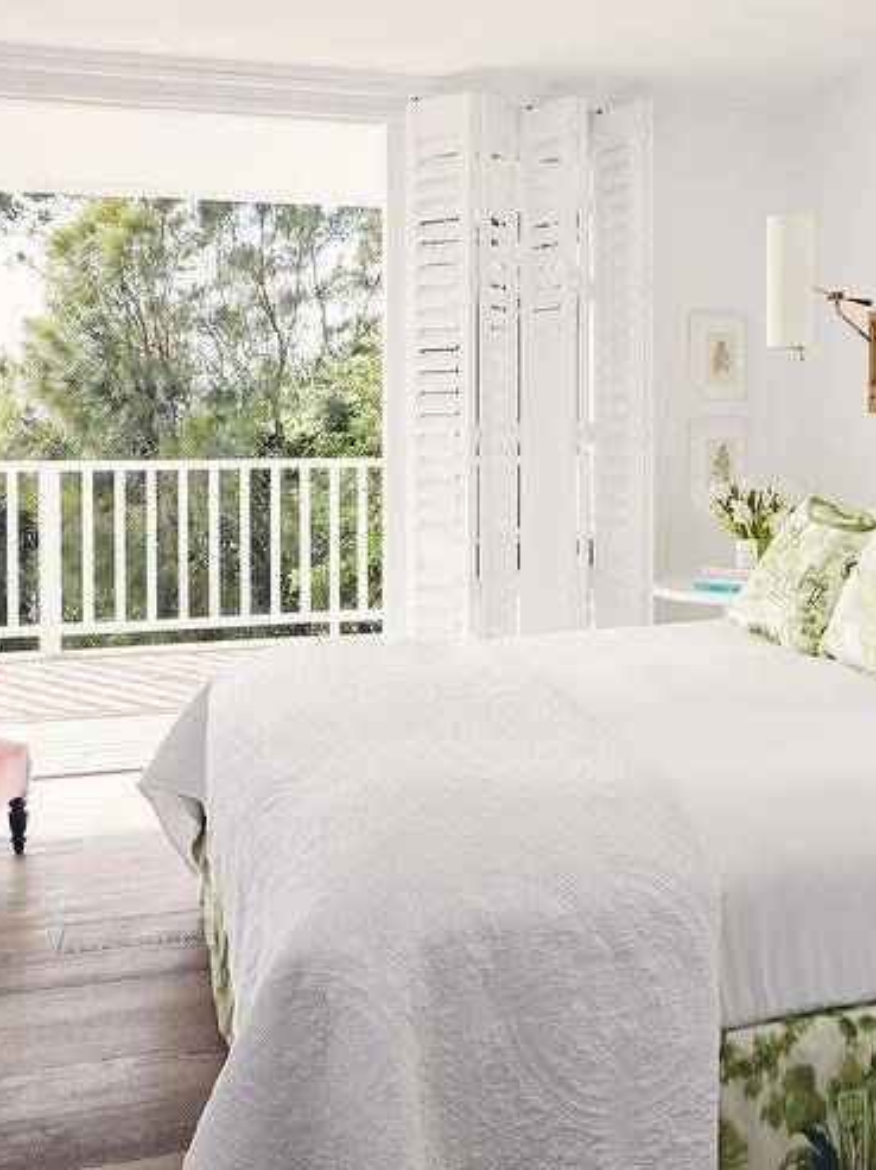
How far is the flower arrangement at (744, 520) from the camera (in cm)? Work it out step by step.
Opposite edges: (710, 486), (777, 527)
True span ≈ 26.7 cm
Apparent span = √((777 - 710)² + (527 - 486)²) = 79 px
Focal length ≈ 1470 px
Depth = focal length × true span / apparent span = 1470 × 26.7 / 79 = 496.8 cm
